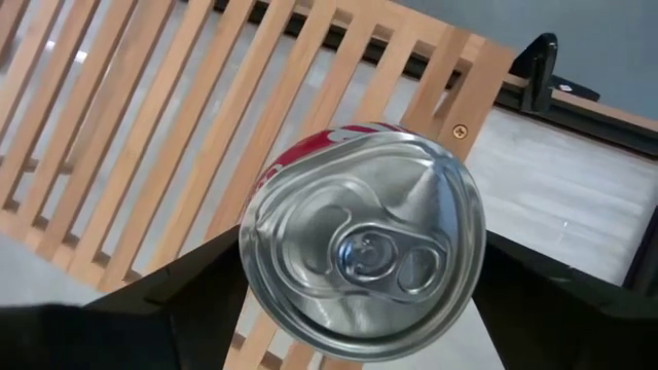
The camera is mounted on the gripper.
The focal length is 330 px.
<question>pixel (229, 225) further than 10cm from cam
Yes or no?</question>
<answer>yes</answer>
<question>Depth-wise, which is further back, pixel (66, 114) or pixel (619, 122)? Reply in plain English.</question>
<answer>Pixel (619, 122) is more distant.</answer>
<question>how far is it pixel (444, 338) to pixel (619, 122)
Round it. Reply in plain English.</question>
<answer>The distance is about 27cm.</answer>
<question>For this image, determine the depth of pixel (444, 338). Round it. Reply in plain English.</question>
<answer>About 36cm.</answer>
